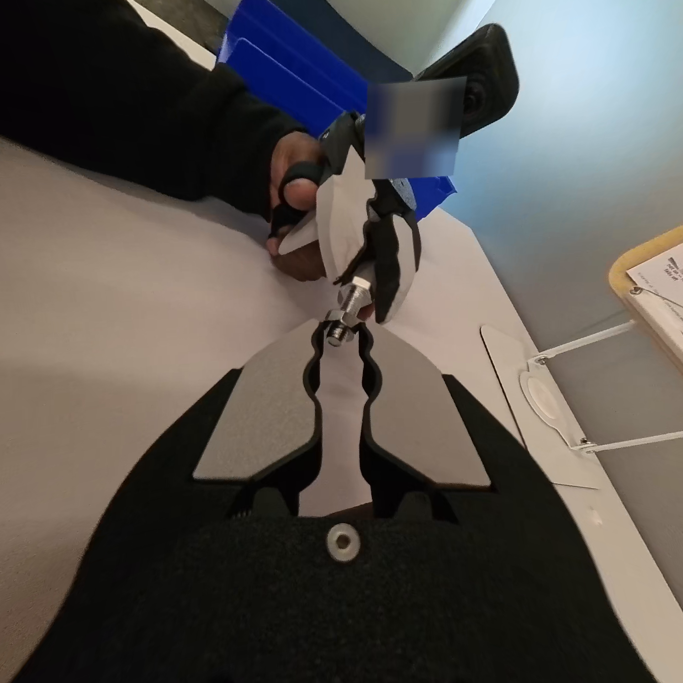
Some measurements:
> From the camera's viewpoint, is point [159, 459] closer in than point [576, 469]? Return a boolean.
True
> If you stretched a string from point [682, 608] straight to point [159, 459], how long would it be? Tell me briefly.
Close to 58.6cm.
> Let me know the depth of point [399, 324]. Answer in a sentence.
Point [399, 324] sits about 31.9cm away.
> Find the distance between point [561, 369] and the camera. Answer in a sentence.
It's about 49.2cm away.
